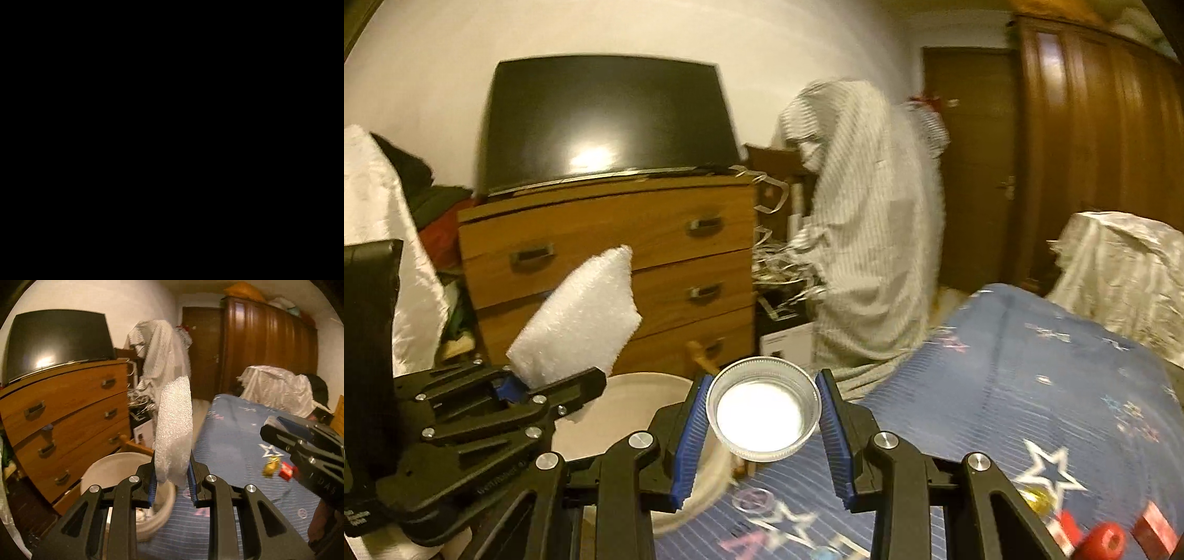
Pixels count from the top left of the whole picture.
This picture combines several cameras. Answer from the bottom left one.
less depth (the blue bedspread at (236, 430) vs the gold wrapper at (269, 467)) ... the gold wrapper
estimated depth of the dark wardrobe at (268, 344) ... 1393 mm
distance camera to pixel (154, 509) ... 359 mm
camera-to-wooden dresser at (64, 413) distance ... 426 mm
